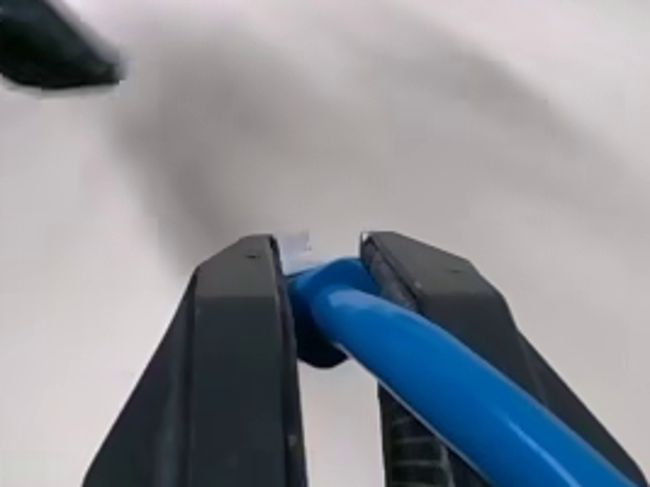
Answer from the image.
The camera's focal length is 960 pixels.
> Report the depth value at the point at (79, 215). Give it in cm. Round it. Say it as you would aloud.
Thirty centimetres
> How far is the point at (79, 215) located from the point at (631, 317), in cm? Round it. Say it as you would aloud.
Seventeen centimetres
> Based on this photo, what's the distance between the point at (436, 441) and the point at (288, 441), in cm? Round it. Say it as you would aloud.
One centimetre
